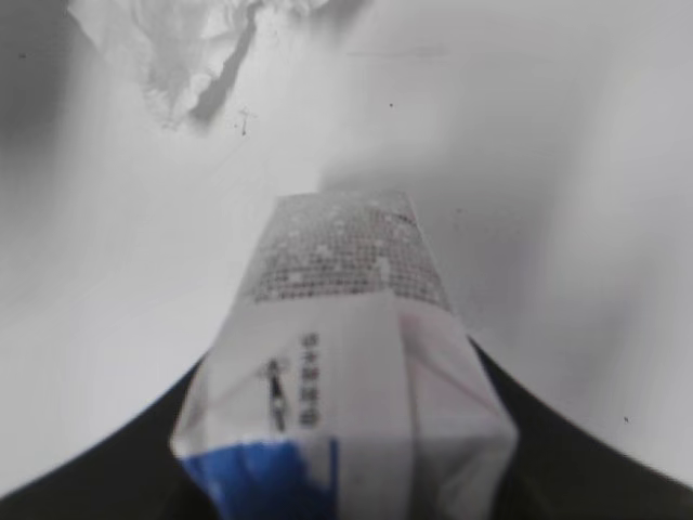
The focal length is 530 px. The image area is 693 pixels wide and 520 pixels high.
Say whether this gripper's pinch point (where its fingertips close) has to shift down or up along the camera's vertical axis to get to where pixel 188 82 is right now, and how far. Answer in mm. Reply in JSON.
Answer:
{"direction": "up", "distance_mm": 73}

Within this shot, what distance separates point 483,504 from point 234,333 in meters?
0.041

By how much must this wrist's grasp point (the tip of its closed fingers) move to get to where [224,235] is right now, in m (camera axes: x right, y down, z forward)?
(-0.046, -0.027, 0.079)

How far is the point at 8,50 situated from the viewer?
0.576 feet

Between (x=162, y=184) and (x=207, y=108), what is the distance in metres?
0.033

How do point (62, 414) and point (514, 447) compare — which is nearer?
point (514, 447)

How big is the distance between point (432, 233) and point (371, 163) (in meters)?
0.036

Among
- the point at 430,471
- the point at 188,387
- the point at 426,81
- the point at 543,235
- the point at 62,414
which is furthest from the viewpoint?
the point at 62,414

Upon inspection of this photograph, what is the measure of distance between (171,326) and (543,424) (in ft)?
0.561

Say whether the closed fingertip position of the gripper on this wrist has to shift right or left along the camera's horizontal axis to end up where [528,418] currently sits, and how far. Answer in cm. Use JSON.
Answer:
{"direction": "right", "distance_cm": 2.7}

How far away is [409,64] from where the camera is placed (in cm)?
17.9

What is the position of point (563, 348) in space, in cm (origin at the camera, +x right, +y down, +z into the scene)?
(8.8, 4.5, 22.0)

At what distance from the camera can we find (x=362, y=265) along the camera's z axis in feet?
0.299

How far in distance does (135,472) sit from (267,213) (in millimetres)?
139

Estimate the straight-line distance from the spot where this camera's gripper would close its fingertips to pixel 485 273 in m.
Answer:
0.103

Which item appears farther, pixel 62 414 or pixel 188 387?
pixel 62 414

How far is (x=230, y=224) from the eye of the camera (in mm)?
199

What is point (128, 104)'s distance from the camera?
18.2 centimetres

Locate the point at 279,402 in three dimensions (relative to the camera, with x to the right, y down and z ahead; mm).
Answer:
(-8, 19, 61)

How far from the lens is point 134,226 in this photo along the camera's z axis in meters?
0.199

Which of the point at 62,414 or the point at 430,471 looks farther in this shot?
the point at 62,414

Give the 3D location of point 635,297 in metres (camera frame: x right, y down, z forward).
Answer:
(0.113, 0.023, 0.212)

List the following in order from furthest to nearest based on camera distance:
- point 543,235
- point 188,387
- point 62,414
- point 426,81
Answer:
point 62,414 → point 543,235 → point 426,81 → point 188,387

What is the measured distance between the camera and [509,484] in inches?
2.40

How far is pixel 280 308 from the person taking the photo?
0.079m

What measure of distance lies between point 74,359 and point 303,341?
0.186 metres

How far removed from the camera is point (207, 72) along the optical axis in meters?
0.164
